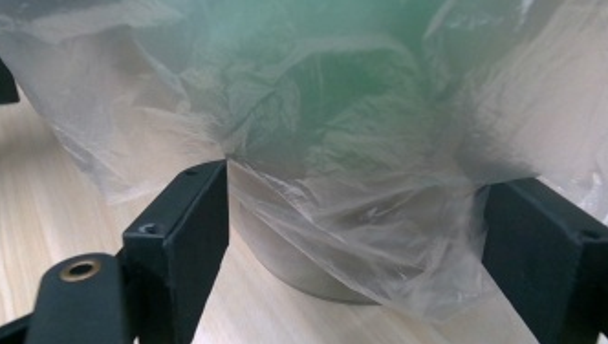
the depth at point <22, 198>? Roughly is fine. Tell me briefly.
Roughly 256 mm.

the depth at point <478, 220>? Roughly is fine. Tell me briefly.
Roughly 94 mm.

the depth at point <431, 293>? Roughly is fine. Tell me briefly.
Roughly 114 mm.

